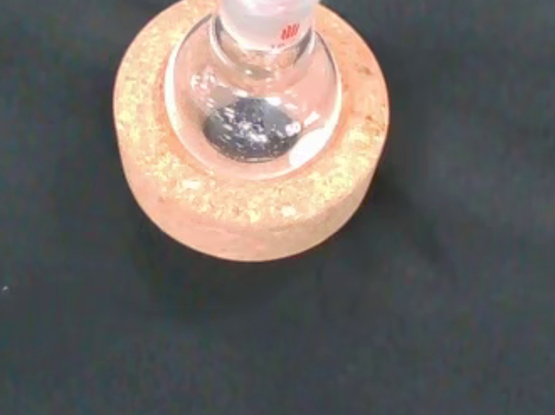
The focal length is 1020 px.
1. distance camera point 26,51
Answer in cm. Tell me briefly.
Somewhere near 33.0 centimetres.
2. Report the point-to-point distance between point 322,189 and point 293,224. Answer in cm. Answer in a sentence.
It comes to 1.3 centimetres.
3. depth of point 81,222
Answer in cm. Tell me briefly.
30.8 centimetres, roughly.
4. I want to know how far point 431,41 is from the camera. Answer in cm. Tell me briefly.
Depth: 34.5 centimetres.
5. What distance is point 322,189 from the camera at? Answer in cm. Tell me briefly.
28.9 centimetres or so.
